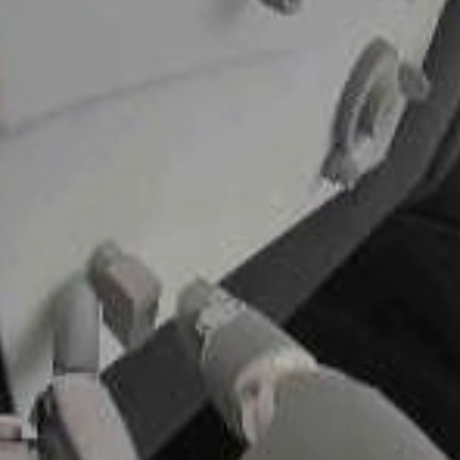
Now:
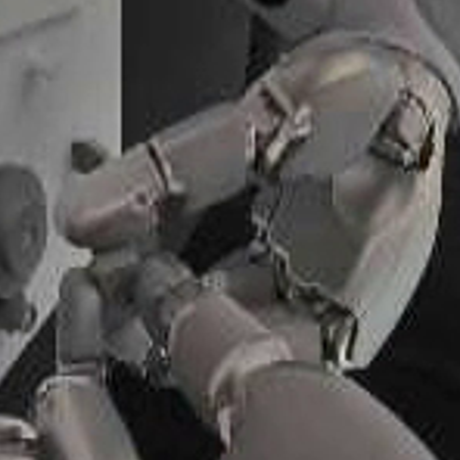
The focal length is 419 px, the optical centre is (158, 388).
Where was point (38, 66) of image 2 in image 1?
out of view
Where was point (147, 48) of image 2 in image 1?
[446, 23]
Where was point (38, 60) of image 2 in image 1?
out of view
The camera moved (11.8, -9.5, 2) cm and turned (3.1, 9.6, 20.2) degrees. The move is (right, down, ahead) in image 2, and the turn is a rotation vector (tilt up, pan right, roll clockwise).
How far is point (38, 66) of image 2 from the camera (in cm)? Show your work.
Match in image 1: out of view, so can't triangulate
Estimated depth ≈ 19.7 cm
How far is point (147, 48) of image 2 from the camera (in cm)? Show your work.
Match in image 1: (446, 23)
Lens distortion: too large to triangulate
Estimated depth ≈ 30.3 cm
